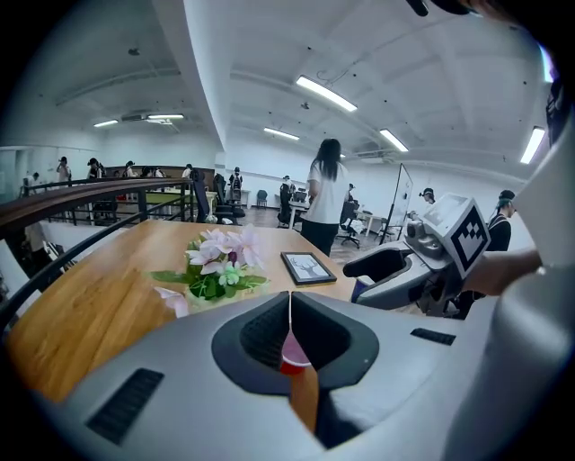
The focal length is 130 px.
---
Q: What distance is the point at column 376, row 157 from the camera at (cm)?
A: ~450 cm.
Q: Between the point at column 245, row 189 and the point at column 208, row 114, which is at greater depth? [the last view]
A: The point at column 245, row 189.
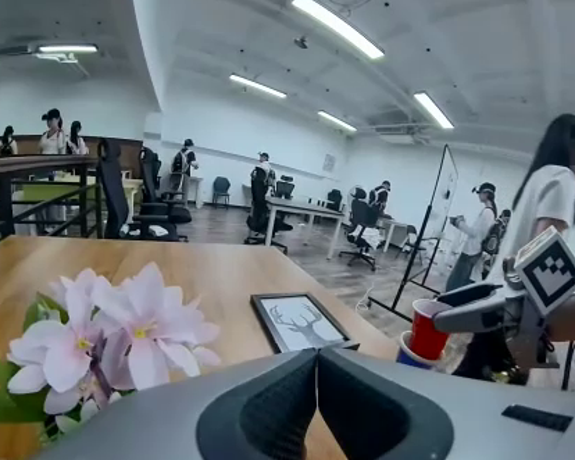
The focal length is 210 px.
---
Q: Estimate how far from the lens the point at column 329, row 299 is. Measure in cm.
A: ~52 cm.
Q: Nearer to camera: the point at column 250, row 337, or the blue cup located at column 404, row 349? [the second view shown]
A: The blue cup located at column 404, row 349.
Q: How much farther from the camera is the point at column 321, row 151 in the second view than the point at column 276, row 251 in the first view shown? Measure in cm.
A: 556 cm.
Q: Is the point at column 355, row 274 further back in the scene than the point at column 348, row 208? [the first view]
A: No.
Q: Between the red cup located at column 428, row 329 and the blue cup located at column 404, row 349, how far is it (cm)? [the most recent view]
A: ~5 cm.
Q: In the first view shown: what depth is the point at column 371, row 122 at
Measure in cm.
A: ~297 cm.
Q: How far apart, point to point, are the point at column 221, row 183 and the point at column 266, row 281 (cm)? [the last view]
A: ~537 cm.
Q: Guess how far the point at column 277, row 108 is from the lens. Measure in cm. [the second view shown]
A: ~547 cm.
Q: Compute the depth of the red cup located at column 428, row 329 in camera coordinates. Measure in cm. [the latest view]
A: ~23 cm.
